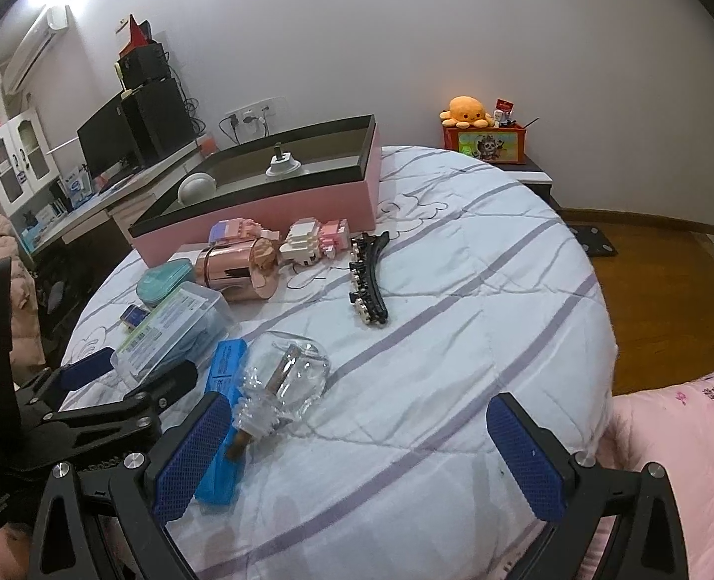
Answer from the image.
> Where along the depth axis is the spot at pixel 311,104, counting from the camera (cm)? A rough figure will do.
119
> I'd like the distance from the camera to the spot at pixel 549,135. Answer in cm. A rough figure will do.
113
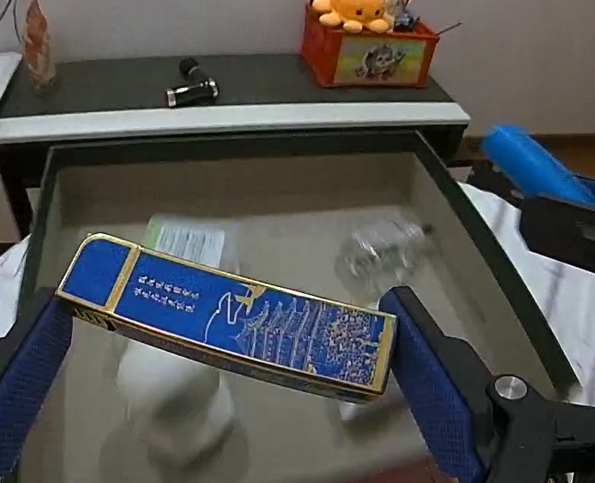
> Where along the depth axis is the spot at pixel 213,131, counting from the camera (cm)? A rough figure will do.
95
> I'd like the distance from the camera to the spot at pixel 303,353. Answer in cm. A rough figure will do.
10
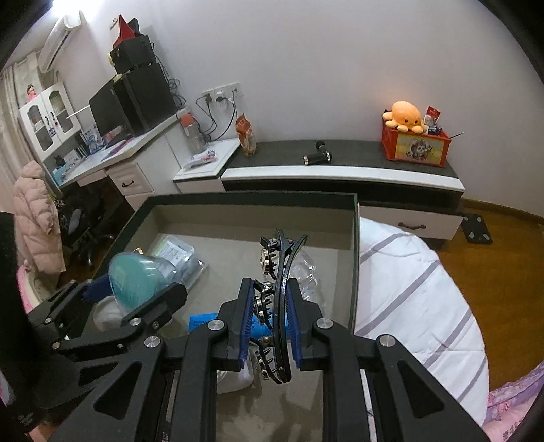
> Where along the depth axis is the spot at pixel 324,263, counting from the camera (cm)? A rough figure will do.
21
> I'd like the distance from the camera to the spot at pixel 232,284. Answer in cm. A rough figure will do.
21
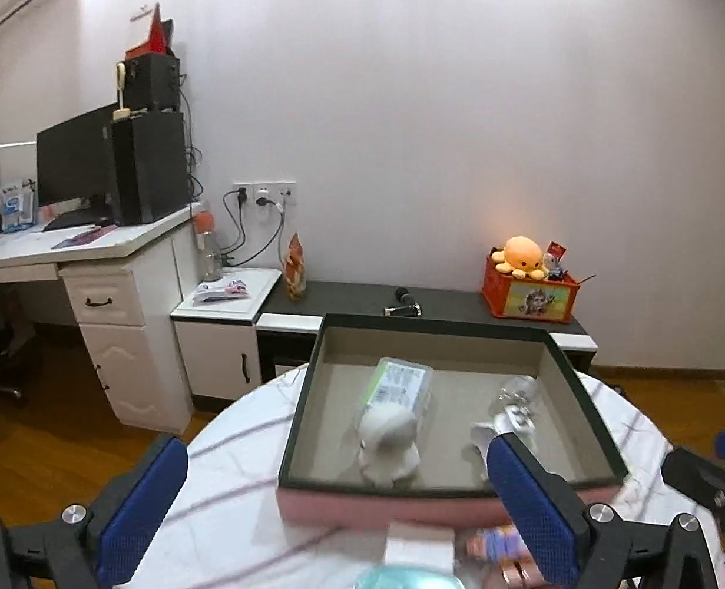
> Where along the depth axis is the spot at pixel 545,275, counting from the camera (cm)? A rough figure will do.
119
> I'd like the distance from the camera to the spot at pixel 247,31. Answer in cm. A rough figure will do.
103
